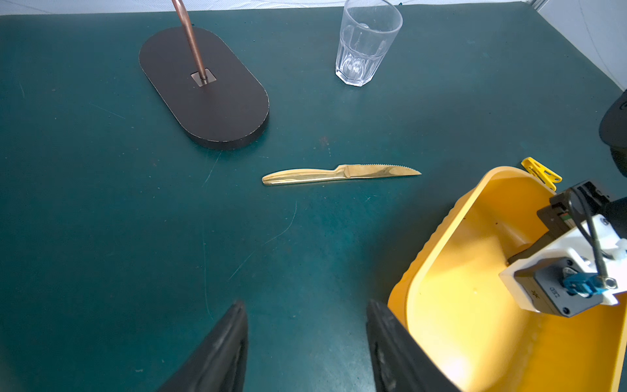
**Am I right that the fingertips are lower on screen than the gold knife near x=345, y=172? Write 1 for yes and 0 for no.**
1

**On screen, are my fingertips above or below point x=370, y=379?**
Above

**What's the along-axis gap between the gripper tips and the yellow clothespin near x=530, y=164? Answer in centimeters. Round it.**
About 26 centimeters

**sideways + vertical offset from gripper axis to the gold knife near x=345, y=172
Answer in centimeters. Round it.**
5 centimeters to the right; 2 centimeters down

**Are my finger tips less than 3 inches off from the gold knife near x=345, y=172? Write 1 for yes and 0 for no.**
0

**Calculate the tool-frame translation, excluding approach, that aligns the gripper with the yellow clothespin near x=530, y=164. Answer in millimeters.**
339 millimeters to the right; 29 millimeters down

